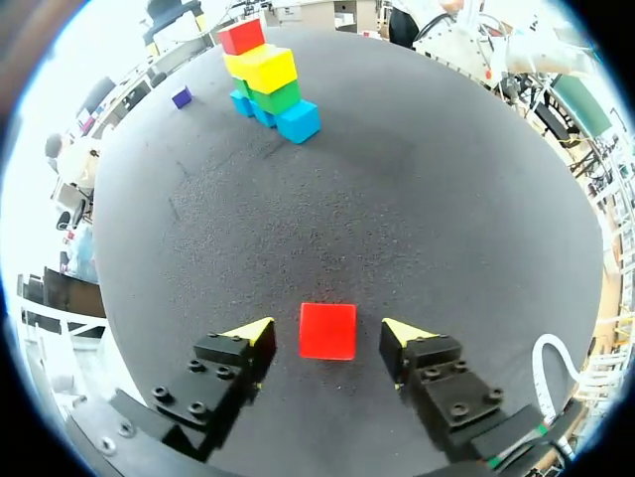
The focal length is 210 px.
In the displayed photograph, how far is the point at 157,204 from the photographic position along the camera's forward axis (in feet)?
0.591

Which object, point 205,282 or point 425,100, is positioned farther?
point 425,100

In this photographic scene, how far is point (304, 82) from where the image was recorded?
0.728 ft

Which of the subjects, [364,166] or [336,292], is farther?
[364,166]

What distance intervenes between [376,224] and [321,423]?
0.156 m

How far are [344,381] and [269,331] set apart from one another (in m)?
0.067

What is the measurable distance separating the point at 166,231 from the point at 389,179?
0.721 ft

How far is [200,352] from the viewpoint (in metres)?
0.066

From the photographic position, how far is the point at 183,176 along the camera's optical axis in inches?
7.37

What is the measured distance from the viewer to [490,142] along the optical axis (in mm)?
172

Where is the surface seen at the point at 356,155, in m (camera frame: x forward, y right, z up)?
(0.173, 0.026, 0.078)

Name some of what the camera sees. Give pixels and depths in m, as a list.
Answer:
- loose red cube (327,331): 0.106 m

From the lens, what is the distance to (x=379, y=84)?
0.691 feet

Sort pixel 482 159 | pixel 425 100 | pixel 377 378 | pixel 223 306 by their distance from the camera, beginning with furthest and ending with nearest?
1. pixel 425 100
2. pixel 482 159
3. pixel 223 306
4. pixel 377 378

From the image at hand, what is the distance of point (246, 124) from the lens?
0.661 ft

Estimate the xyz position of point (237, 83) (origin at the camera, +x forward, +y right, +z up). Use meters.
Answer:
(0.166, -0.099, 0.177)

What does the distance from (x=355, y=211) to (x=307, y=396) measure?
0.141 metres

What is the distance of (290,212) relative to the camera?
161mm
